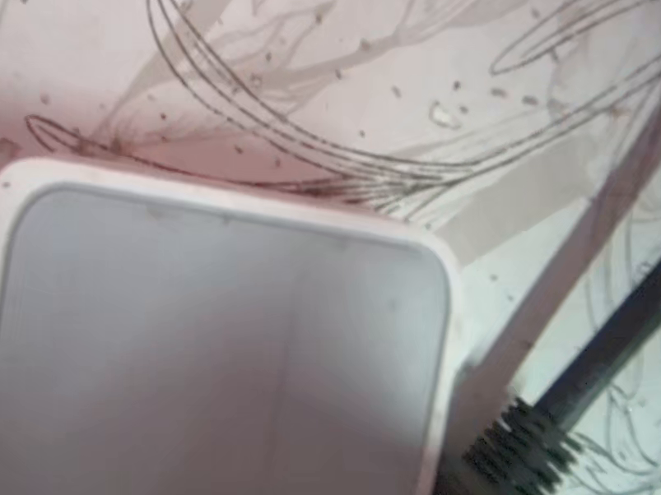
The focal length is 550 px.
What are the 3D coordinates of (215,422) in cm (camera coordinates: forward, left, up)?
(8.1, 1.7, -2.3)

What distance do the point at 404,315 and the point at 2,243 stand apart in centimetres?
5.8

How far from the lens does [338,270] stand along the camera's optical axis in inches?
3.29

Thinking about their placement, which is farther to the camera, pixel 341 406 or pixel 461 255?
pixel 461 255

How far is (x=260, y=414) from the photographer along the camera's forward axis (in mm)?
83

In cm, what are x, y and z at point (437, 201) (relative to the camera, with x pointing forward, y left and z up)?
(11.3, -1.8, 0.9)

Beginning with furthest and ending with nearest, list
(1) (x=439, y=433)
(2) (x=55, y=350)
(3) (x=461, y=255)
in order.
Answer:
(3) (x=461, y=255) → (1) (x=439, y=433) → (2) (x=55, y=350)

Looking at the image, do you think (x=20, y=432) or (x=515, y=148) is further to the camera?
(x=515, y=148)

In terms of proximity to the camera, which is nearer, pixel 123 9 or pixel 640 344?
pixel 123 9

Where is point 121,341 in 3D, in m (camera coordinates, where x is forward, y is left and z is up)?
(0.074, 0.029, -0.012)

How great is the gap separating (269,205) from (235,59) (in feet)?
0.10

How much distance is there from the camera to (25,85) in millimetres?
81

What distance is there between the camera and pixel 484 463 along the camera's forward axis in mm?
112

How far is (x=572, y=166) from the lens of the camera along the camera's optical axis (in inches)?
4.78

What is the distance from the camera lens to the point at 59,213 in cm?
6.8

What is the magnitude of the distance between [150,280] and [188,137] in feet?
0.10

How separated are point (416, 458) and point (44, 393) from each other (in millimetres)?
55

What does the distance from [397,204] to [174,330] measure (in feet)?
0.17

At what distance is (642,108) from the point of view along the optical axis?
125 mm

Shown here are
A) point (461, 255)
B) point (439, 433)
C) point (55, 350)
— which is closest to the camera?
point (55, 350)

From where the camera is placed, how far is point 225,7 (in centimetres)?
9.2

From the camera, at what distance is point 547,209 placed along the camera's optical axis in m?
0.12

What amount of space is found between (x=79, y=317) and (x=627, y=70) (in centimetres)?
11.0
